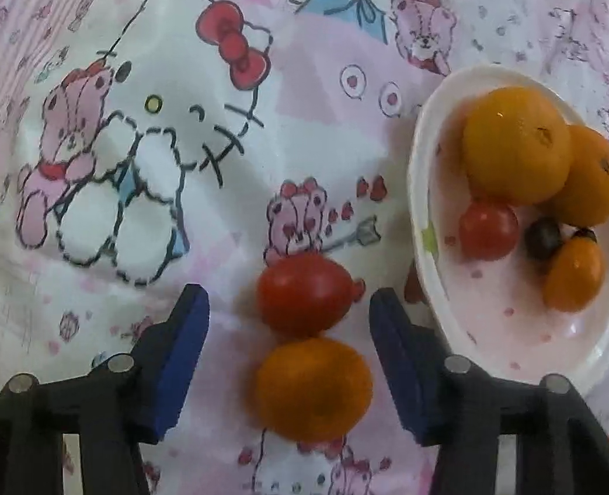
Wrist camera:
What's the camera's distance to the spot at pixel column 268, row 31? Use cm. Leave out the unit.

14.6

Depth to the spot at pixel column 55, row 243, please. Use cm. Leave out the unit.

11.4

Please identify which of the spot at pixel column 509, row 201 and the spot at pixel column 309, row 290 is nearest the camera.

spot at pixel column 309, row 290

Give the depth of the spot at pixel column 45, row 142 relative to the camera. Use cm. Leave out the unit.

11.8

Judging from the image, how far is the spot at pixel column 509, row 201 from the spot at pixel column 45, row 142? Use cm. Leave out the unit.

21.5

